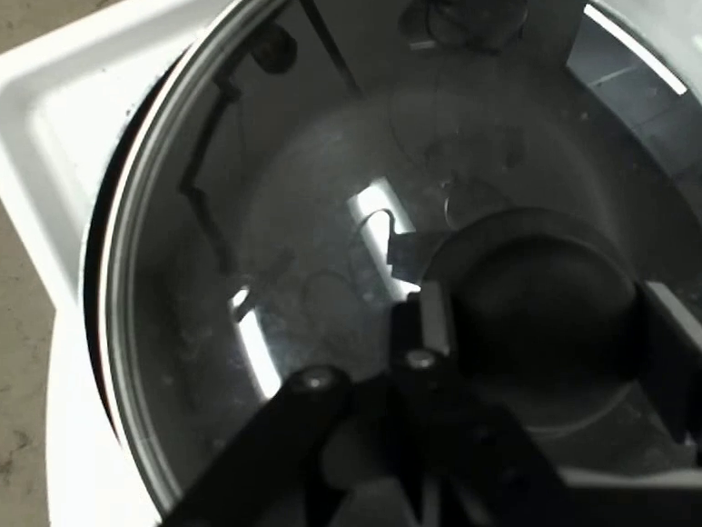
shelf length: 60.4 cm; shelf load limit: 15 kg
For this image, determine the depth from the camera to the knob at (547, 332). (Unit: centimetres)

14.8

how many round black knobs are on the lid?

there is one round black knob.

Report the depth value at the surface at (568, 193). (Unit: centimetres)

20.2

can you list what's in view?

there's a glass lid with a metal rim and a black knob, a dark gripper, and a white surface underneath.

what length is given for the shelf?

60.4 cm

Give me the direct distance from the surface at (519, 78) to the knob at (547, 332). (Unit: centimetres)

9.6

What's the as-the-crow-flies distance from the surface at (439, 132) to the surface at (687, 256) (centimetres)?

8.7

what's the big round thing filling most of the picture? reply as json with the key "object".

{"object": "glass lid"}

